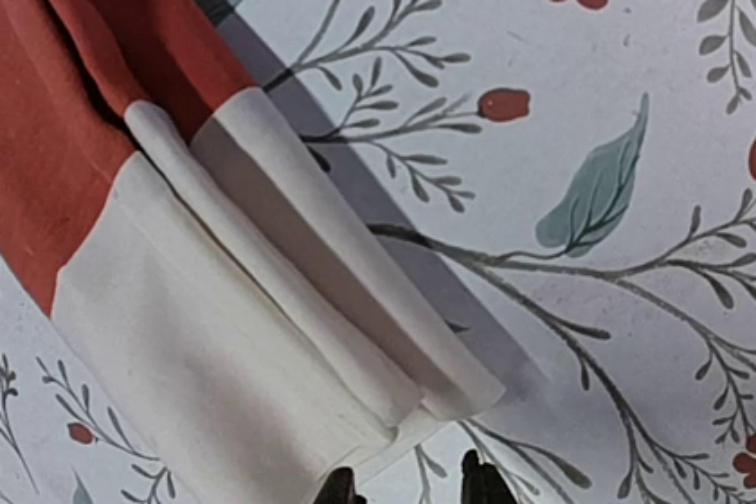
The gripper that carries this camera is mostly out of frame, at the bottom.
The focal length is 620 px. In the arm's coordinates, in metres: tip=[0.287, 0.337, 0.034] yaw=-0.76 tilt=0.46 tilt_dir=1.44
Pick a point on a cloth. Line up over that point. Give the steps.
Cloth: at (152, 198)
Where the gripper would land: (443, 431)
Error right in the image: about -0.053 m
Error up in the image: about 0.047 m
Image right, in the arm's axes = (cos(yaw), sin(yaw)) = (cos(-0.76), sin(-0.76)) = (0.725, -0.689)
Image up, in the arm's axes = (-sin(yaw), cos(yaw)) = (0.689, 0.725)
Move = error right * image right + error up * image up = -0.053 * (0.725, -0.689) + 0.047 * (0.689, 0.725) = (-0.006, 0.071) m
New position = tip + move = (0.287, 0.337) + (-0.006, 0.071) = (0.281, 0.408) m
Distance to move = sqrt((-0.006)^2 + 0.071^2) = 0.071 m
Lined up already (within 0.02 m)? 0.071 >= 0.02, so no
